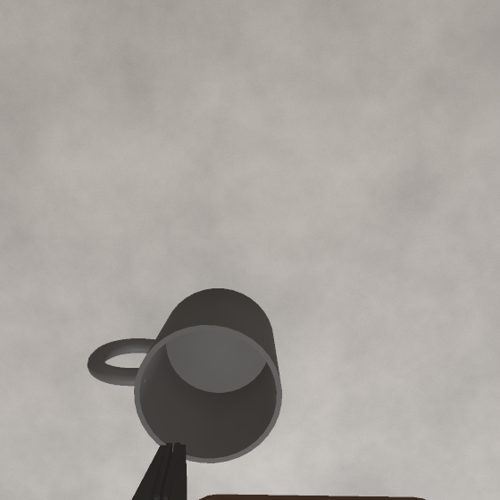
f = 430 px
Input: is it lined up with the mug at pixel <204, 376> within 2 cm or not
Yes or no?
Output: No.
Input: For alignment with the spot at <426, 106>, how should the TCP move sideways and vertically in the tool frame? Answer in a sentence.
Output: You point straight at the spot at <426, 106> after moving 15.1 cm right and 15.0 cm up.
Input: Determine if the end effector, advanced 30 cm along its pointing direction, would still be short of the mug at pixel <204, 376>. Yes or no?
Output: No.
